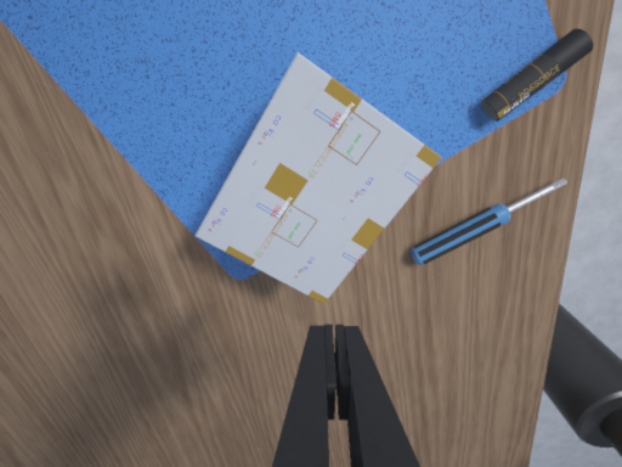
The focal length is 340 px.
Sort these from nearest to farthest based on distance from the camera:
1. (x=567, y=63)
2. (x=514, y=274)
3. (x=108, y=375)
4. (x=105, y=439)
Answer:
(x=567, y=63), (x=514, y=274), (x=108, y=375), (x=105, y=439)

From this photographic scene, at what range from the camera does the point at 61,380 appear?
0.347 meters

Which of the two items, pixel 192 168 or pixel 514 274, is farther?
pixel 514 274

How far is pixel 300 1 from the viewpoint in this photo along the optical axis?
0.699 feet

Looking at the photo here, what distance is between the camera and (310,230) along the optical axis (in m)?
0.183

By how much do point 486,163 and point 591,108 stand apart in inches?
3.02

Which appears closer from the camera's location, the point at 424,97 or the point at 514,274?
the point at 424,97

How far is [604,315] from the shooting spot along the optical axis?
136.7 cm

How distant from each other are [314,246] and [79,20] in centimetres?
20.6

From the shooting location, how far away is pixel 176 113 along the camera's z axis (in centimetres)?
24.0

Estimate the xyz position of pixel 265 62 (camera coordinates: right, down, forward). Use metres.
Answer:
(-0.030, -0.113, 0.227)

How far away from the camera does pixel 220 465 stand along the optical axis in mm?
410

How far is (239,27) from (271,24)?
0.067 ft

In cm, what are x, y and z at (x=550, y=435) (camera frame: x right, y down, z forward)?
(118.1, 99.6, 168.1)

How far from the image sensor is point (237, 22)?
217 millimetres

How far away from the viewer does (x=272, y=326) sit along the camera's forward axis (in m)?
0.322

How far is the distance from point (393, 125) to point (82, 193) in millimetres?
240

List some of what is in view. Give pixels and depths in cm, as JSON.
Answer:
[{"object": "screwdriver", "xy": [473, 228], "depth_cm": 26.3}, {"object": "battery", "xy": [537, 74], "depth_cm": 21.6}, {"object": "box", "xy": [315, 184], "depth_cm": 17.2}]
